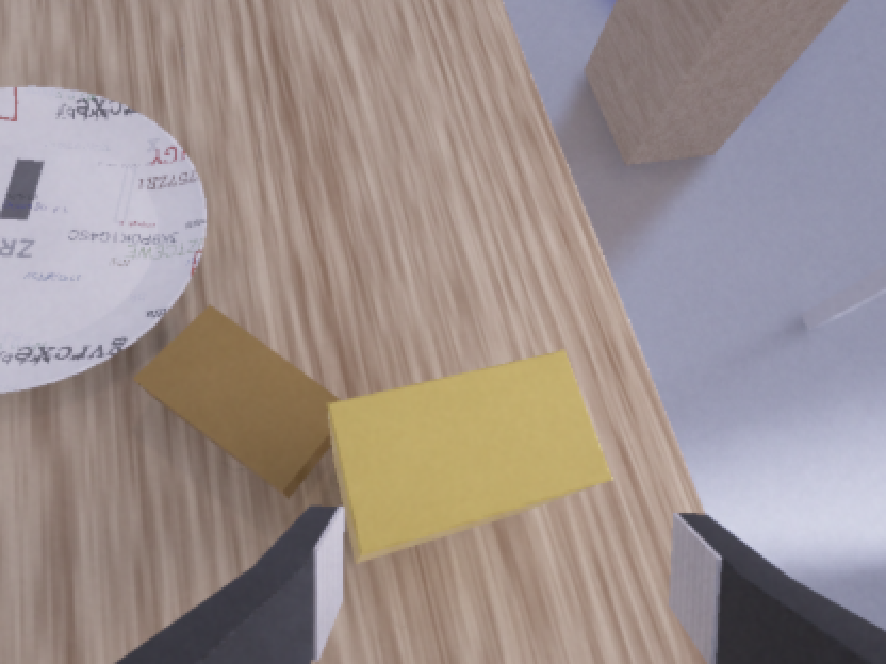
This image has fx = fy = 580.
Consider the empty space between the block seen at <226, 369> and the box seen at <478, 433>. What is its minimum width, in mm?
roughly 6 mm
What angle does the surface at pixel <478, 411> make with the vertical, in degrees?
roughly 90°
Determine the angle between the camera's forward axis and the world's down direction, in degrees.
roughly 24°
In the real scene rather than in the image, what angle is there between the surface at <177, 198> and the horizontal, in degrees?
roughly 23°
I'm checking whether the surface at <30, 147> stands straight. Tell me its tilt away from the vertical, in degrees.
roughly 87°
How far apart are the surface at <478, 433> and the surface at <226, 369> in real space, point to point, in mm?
roughly 128 mm
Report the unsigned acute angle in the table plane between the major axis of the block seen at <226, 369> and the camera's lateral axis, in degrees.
roughly 35°
